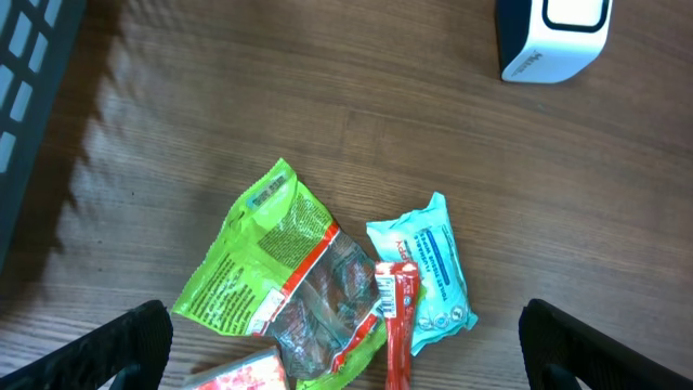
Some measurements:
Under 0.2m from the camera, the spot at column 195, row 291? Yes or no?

no

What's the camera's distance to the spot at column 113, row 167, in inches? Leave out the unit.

11.4

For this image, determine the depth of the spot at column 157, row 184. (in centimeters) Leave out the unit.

29.4

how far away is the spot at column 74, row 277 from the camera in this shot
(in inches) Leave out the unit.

10.7

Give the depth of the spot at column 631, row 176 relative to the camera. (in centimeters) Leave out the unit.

39.9

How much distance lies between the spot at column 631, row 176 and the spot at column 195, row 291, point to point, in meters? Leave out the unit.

0.471

